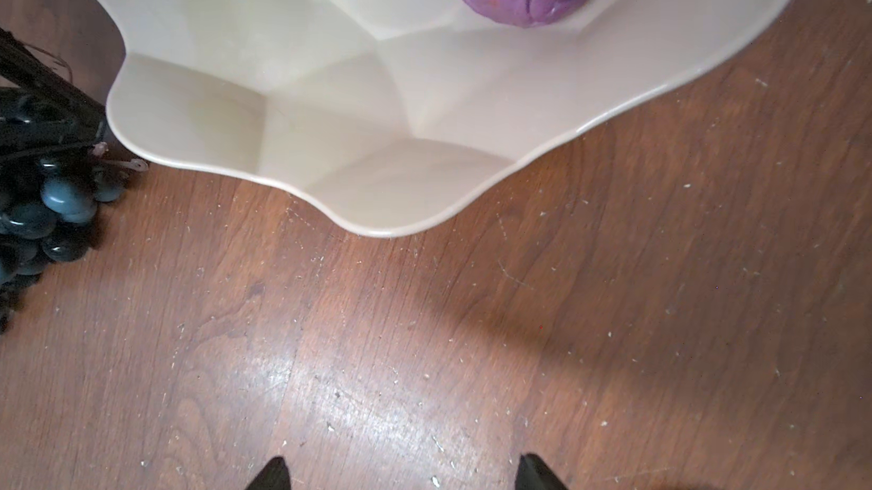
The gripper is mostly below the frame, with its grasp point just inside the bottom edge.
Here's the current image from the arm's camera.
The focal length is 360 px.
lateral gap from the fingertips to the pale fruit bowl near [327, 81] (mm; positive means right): -33
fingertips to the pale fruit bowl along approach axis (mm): 117
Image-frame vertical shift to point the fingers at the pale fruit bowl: up
